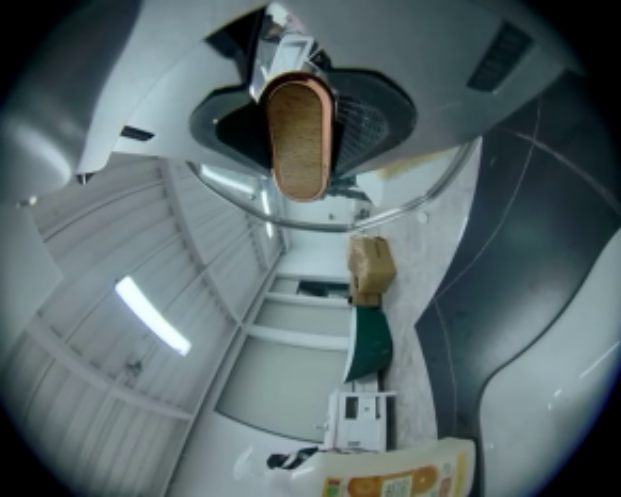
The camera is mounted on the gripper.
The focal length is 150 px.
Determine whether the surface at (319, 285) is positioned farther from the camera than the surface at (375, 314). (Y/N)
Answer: Y.
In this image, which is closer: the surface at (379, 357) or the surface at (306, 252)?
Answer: The surface at (379, 357).
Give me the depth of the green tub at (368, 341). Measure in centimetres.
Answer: 178 cm.
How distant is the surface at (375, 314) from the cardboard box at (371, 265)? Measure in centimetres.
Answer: 87 cm.
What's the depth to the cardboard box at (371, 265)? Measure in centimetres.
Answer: 207 cm.
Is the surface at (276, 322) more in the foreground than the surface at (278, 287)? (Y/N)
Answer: Y.
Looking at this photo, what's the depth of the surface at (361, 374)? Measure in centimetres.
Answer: 156 cm.
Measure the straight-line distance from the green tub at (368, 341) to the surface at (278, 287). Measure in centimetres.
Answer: 270 cm.
